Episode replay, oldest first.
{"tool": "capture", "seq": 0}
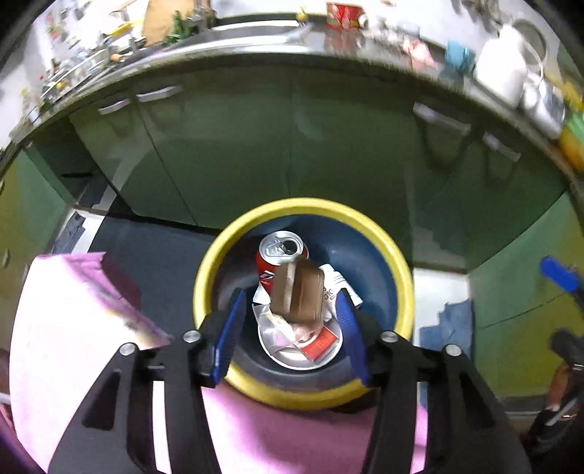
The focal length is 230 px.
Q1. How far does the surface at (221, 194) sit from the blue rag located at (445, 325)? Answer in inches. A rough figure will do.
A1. The segment joining the blue rag located at (445, 325) and the surface at (221, 194) has a length of 42 inches.

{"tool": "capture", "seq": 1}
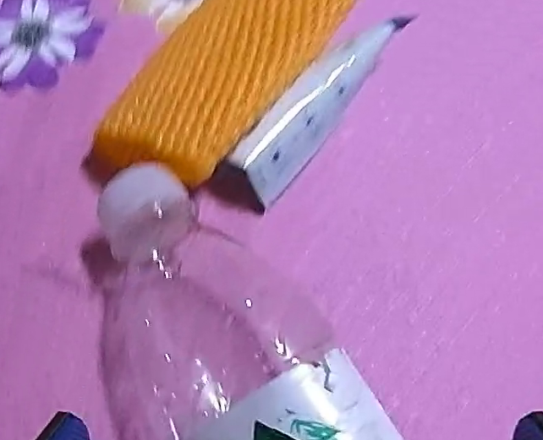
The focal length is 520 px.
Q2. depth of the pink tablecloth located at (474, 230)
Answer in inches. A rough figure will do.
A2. From the lens, the pink tablecloth located at (474, 230) is about 9 inches away.

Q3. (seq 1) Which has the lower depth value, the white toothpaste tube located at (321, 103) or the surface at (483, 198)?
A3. Of the two, the white toothpaste tube located at (321, 103) and the surface at (483, 198), the one nearest the camera is the white toothpaste tube located at (321, 103).

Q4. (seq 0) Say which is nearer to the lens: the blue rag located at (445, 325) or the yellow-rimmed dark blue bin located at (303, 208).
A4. Weighing the blue rag located at (445, 325) against the yellow-rimmed dark blue bin located at (303, 208) for camera distance, the nearer is the yellow-rimmed dark blue bin.

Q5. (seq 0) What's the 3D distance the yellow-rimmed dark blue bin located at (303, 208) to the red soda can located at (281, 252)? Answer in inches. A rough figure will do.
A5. The Euclidean distance from the yellow-rimmed dark blue bin located at (303, 208) to the red soda can located at (281, 252) measures 2 inches.

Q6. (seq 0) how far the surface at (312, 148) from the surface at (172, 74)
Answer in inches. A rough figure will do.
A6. The surface at (312, 148) and the surface at (172, 74) sit about 14 inches from each other.

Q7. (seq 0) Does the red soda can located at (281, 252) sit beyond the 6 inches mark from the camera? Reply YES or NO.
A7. YES.

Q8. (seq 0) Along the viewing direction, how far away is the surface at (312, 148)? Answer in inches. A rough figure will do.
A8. Relative to the camera, the surface at (312, 148) sits at a depth of 19 inches.

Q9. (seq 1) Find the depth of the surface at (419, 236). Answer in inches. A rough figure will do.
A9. The image puts the surface at (419, 236) at a depth of 9 inches.

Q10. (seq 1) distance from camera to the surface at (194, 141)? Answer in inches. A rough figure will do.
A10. The range from the camera to the surface at (194, 141) is 7 inches.

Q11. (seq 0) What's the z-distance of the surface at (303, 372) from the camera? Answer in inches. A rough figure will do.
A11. The distance from the camera to the surface at (303, 372) is 11 inches.

